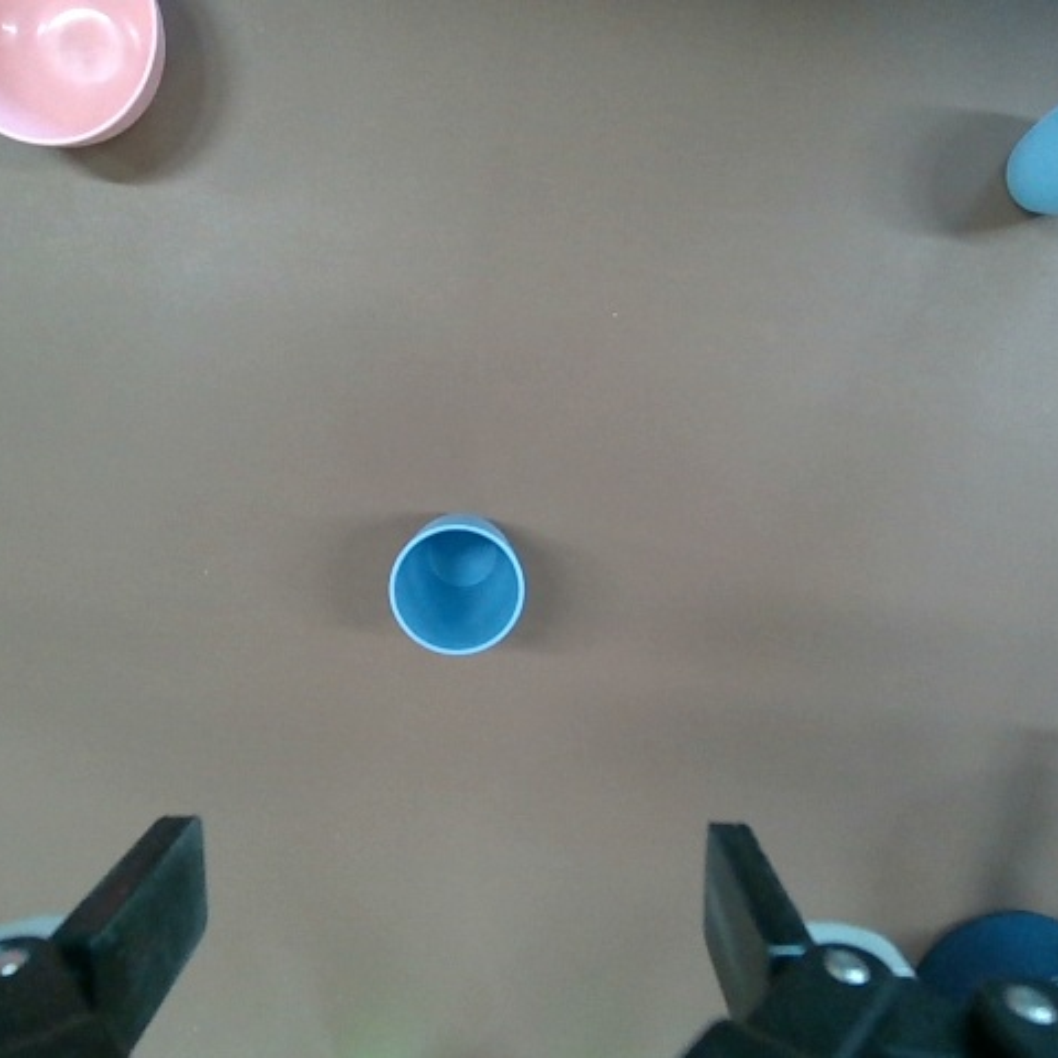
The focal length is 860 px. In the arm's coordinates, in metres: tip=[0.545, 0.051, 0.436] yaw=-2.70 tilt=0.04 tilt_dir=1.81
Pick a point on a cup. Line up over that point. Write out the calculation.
Cup: at (457, 578)
Where the gripper would land: (499, 545)
Error right in the image ≈ -0.032 m
Error up in the image ≈ -0.040 m
Image right, in the arm's axes = (cos(yaw), sin(yaw)) = (cos(-2.70), sin(-2.70)) = (-0.904, -0.427)
Image up, in the arm's axes = (-sin(yaw), cos(yaw)) = (0.427, -0.904)
Move = error right × image right + error up × image up = -0.032 × (-0.904, -0.427) + (-0.040) × (0.427, -0.904) = (0.012, 0.050) m
New position = tip + move = (0.545, 0.051) + (0.012, 0.050) = (0.557, 0.101) m
Length of the move = √(0.012² + 0.050²) = 0.051 m
Lined up before moving (within 0.02 m)? 0.051 ≥ 0.02, so no
